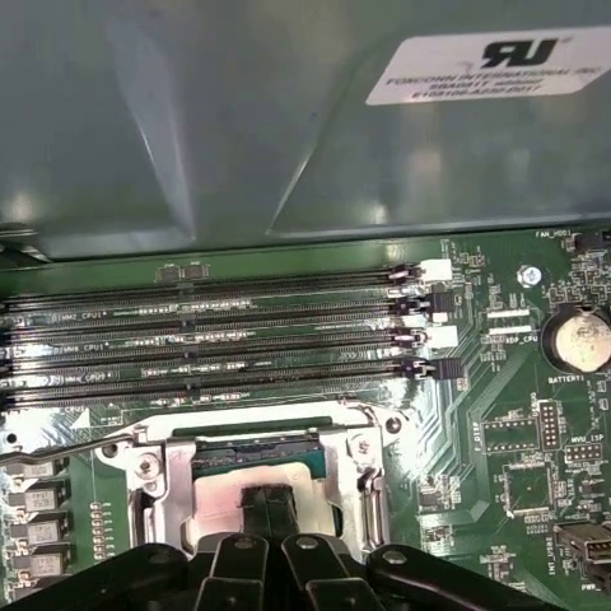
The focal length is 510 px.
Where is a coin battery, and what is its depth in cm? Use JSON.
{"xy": [575, 343], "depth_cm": 16.9}
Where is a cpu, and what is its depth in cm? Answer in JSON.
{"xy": [213, 504], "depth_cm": 16.3}
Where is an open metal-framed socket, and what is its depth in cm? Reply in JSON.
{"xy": [154, 466], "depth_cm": 16.3}
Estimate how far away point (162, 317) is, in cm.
16.8
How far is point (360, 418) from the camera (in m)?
0.169
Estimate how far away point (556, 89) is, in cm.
7.0
